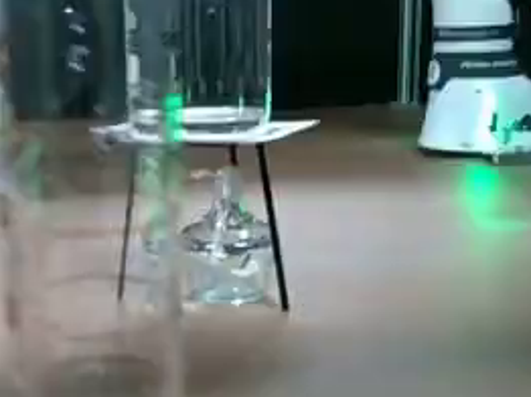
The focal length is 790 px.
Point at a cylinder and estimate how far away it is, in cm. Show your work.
Pixel: (92, 298)
Opposite edges: (5, 247), (175, 237)
Span in pixels = √((175 - 5)² + (247 - 237)²) = 170 px
Physical span ≈ 2.7 cm
Distance = focal length · physical span / span in pixels = 790 · 2.7 / 170 = 12.5 cm
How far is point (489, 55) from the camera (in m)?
1.10
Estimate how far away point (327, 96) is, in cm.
178.5
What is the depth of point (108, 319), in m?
0.12
